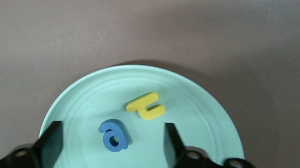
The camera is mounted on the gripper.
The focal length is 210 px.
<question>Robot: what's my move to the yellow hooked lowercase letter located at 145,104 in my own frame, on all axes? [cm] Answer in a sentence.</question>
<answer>The three-part move needed to put the fingertips on the yellow hooked lowercase letter located at 145,104 is 2.9 cm to the right, 1.1 cm up and 4.5 cm forward.</answer>
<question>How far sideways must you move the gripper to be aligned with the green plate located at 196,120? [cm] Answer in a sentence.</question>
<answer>For the fingers to line up with the green plate located at 196,120, the hand should shift 7.9 cm to the right.</answer>
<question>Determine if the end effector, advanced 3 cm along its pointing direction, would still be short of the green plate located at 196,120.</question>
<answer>yes</answer>
